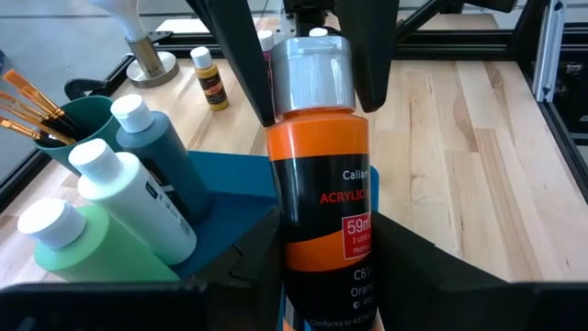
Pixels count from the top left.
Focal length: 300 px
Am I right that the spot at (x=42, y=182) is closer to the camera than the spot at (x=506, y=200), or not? no
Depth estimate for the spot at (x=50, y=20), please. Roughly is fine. ~3038 millimeters
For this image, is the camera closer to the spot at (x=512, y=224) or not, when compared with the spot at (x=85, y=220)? no
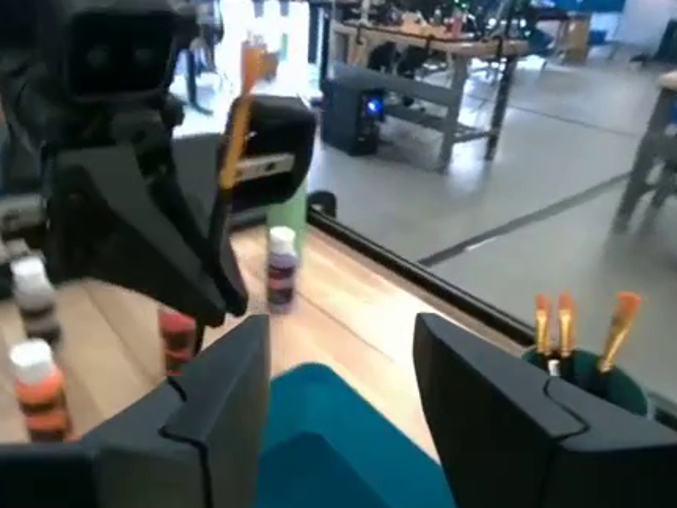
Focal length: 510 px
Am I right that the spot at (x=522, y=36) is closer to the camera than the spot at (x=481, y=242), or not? no
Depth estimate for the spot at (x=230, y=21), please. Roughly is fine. ~4777 millimeters
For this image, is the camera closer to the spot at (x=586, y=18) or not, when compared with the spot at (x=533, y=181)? no
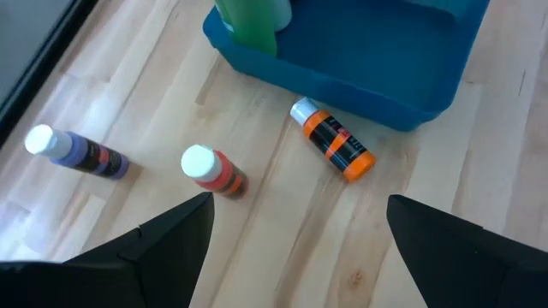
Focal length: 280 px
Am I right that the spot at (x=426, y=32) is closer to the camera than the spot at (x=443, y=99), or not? no
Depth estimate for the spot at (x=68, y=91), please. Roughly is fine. ~377 millimeters
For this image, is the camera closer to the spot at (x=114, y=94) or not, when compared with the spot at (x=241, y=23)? no
